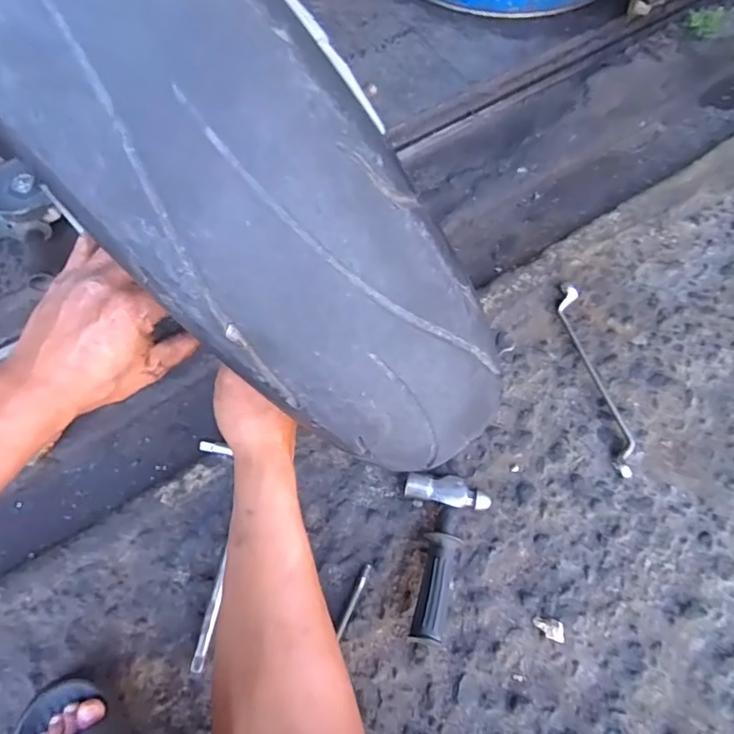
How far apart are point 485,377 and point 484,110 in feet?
2.470

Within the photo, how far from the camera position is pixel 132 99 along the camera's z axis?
7.56 inches

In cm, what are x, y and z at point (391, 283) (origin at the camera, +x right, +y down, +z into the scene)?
(1.2, -3.9, 24.0)

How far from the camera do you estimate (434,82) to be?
0.902 meters

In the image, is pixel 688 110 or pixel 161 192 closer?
pixel 161 192

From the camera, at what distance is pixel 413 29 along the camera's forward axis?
0.942 metres

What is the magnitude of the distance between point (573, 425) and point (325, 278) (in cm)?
56.4

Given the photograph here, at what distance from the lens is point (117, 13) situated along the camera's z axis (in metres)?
0.186

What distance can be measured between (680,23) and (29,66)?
4.062ft

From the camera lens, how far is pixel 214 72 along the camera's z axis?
19.4 centimetres

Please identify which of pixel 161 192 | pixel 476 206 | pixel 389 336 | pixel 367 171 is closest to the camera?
pixel 161 192

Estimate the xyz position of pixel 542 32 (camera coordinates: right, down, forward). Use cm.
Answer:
(32.7, -62.3, 95.4)

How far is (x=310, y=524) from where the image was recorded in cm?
65.2

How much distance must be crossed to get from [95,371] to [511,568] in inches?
20.46

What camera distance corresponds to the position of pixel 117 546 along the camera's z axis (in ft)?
2.073

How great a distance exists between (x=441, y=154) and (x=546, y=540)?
638 millimetres

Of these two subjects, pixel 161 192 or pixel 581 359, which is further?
pixel 581 359

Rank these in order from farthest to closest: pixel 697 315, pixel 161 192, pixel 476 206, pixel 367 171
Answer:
pixel 476 206 → pixel 697 315 → pixel 367 171 → pixel 161 192

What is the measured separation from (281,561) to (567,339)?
55.3 cm

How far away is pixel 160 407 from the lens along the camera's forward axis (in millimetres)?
717

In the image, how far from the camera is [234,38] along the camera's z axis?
0.195 meters

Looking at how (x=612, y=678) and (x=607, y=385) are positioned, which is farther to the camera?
(x=607, y=385)

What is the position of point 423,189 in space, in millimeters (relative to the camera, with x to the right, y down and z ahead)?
(92, -291, 841)
